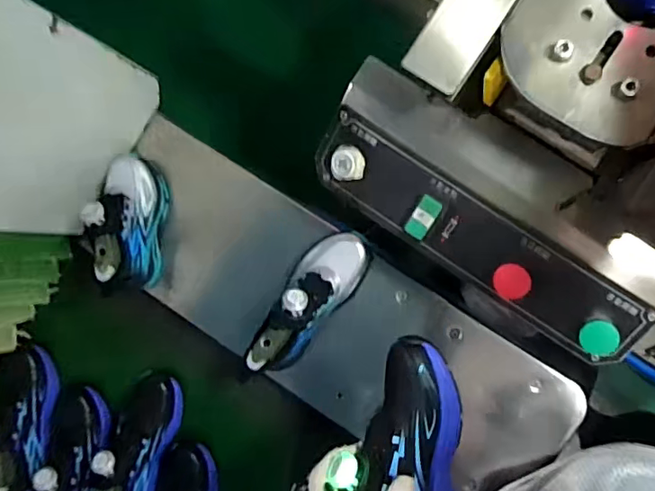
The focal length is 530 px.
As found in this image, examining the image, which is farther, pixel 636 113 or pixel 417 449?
pixel 417 449

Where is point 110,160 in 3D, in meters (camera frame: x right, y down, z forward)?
(-0.321, -0.127, 0.838)

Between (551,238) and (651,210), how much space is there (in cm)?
12.8

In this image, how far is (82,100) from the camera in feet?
2.440

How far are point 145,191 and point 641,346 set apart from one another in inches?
30.22

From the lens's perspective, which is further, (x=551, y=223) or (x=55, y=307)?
(x=55, y=307)

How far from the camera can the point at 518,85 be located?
0.472 meters

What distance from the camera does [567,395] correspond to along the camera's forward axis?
0.707 metres

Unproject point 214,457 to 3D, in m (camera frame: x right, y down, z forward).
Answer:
(-0.173, 0.332, 0.852)

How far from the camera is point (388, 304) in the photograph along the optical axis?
79.5 centimetres

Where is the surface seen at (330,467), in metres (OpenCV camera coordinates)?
(0.005, 0.207, 0.498)

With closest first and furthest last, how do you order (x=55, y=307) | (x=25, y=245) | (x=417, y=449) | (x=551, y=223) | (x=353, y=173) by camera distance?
(x=417, y=449) → (x=551, y=223) → (x=353, y=173) → (x=25, y=245) → (x=55, y=307)

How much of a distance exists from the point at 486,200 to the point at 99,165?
57.7 cm

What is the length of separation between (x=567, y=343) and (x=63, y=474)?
727 mm

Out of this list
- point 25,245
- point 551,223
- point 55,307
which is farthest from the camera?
point 55,307

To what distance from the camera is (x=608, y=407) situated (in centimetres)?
125.7

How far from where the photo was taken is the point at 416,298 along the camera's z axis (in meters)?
0.790

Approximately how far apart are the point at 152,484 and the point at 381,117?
66.0 cm

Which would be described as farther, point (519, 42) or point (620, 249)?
point (620, 249)

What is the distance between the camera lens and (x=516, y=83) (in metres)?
0.473

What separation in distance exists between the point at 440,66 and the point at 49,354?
76.5cm

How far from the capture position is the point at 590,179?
0.549m

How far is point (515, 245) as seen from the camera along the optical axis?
57.7 centimetres
